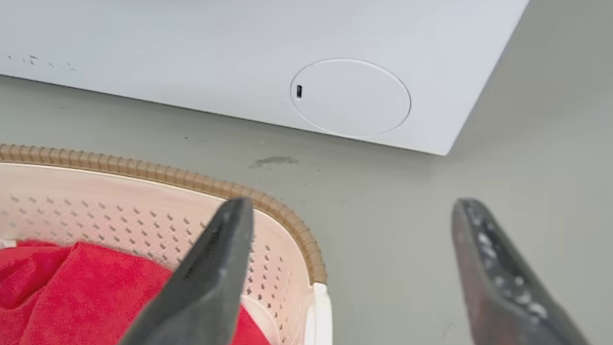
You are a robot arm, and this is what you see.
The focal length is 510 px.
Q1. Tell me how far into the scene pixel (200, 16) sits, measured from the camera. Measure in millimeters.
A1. 436 millimeters

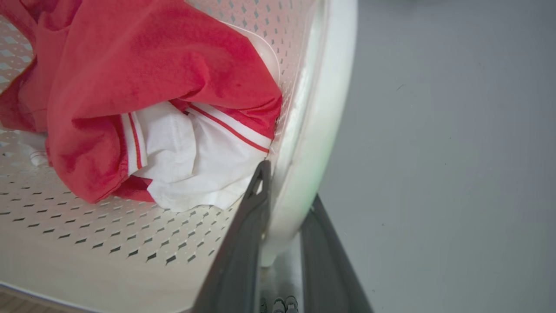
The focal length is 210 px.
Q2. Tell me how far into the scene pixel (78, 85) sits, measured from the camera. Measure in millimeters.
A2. 146 millimeters

